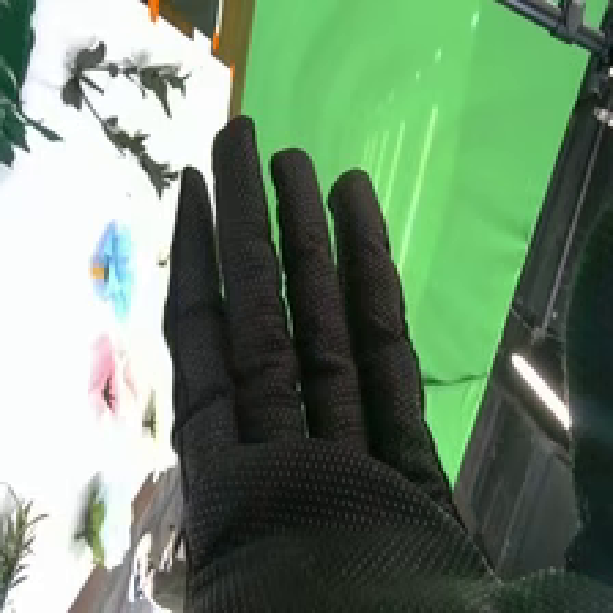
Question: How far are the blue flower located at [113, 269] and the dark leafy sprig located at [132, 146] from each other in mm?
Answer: approx 58 millimetres

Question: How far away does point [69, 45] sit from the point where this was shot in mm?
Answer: Close to 180 millimetres.

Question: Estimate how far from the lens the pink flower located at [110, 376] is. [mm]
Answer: Close to 260 millimetres.

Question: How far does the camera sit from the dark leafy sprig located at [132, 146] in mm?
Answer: It's about 247 millimetres away.

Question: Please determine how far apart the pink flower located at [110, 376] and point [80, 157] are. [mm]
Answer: 109 millimetres or so.

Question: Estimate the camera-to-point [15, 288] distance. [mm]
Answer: Close to 172 millimetres.

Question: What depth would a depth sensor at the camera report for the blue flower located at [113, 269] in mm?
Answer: It's 247 millimetres away.

